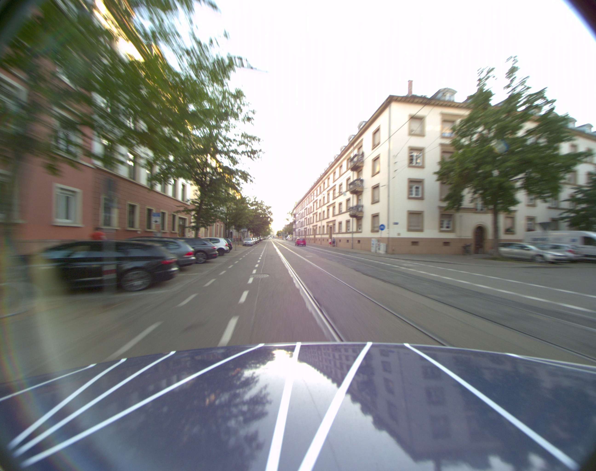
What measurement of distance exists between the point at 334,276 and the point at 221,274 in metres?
5.10

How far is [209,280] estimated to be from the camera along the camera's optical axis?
8122 mm

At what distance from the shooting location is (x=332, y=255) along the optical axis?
1878 centimetres

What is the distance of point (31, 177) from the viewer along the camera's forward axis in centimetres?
855

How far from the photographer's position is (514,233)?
2260cm

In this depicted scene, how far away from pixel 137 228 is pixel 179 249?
9066 millimetres

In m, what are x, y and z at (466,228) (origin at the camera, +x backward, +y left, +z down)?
(-21.33, -17.02, -1.01)

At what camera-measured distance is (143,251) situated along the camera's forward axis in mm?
6276

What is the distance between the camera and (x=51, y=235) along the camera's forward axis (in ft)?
30.7

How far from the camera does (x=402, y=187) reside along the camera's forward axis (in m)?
20.3

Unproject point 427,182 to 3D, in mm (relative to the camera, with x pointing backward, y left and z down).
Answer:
(-20713, -12706, -5467)

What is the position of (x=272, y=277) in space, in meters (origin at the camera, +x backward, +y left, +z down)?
(-8.80, 1.14, 1.64)

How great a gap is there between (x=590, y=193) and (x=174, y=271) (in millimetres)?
36982

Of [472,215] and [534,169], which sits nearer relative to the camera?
[534,169]

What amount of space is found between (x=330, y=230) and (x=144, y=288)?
3665 cm

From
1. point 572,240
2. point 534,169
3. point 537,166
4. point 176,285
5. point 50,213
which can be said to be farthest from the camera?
point 572,240

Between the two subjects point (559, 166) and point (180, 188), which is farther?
point (180, 188)

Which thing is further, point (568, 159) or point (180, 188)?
point (180, 188)

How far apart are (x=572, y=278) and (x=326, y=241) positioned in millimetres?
34044

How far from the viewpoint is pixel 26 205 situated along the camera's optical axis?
328 inches

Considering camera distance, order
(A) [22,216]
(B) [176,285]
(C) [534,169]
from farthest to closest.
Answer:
(C) [534,169], (A) [22,216], (B) [176,285]

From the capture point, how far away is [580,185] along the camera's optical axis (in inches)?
1051

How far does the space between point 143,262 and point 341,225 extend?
3134 centimetres
